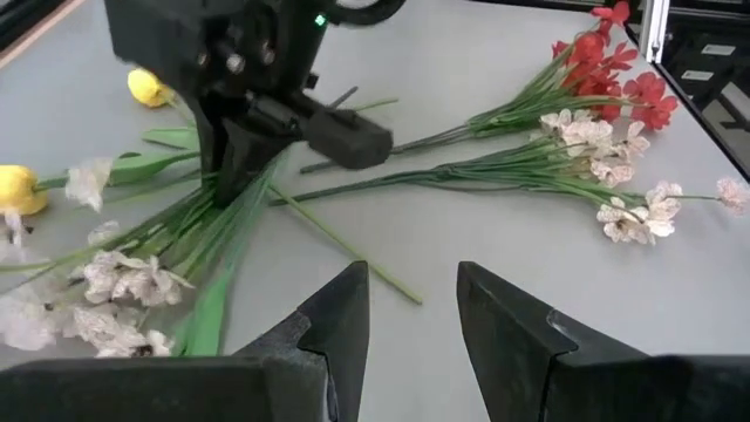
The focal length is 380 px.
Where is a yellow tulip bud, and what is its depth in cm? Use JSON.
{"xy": [21, 199], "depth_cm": 24.7}
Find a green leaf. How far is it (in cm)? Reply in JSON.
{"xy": [178, 138], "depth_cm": 31.1}
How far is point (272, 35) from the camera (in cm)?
18.3
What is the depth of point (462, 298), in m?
0.099
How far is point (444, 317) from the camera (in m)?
0.240
